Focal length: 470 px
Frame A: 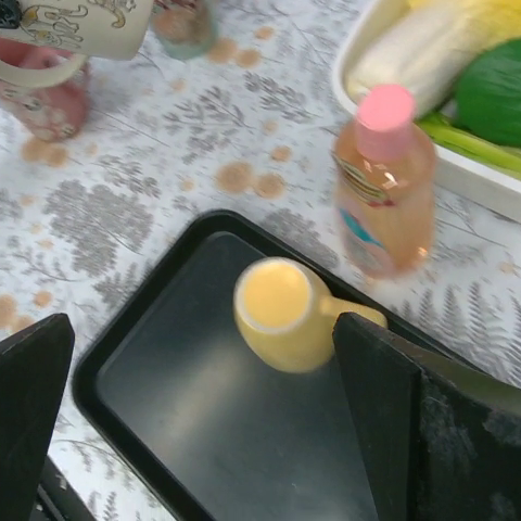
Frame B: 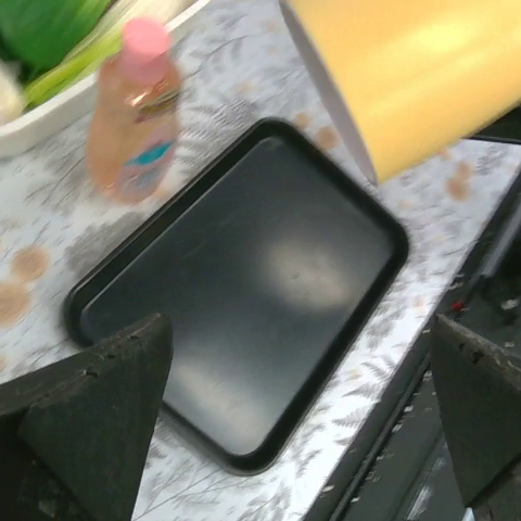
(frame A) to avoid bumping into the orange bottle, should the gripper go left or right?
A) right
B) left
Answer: B
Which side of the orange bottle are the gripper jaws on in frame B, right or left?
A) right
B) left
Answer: A
